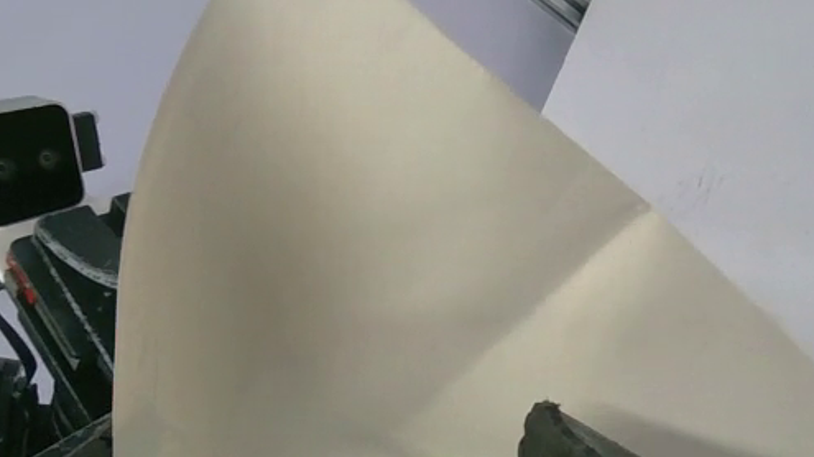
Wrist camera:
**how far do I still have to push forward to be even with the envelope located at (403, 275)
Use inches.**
1.0 in.

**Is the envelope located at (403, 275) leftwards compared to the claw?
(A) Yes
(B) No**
(B) No

